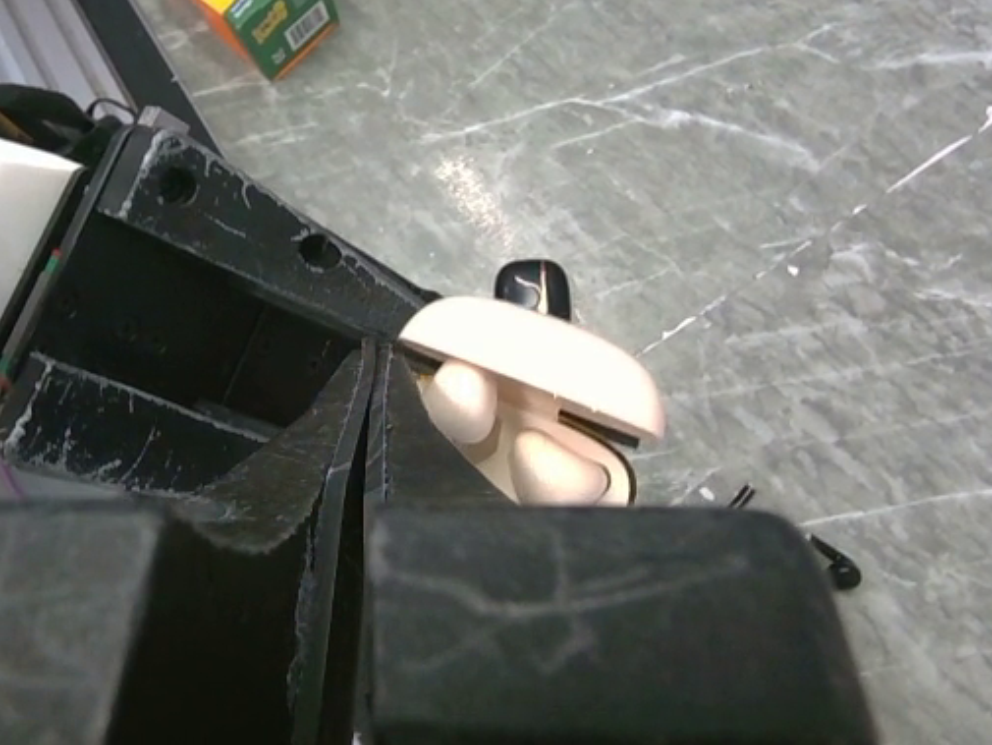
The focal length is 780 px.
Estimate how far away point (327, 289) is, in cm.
16.8
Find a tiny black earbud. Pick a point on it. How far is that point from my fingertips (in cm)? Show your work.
Where the fingertips would meet: at (375, 371), depth ≈ 14.9 cm
Tiny black earbud: at (535, 284), depth ≈ 45.9 cm
Ahead = object depth − fingertip depth = 45.9 − 14.9 = 31.0 cm
Right of the fingertips ≈ 8.4 cm
Down from the fingertips ≈ -1.3 cm
Total distance = √(ahead² + right² + down²) = √(31.0² + 8.4² + (-1.3)²) = 32.1 cm
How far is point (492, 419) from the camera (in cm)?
15.1
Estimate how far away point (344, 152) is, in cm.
53.4
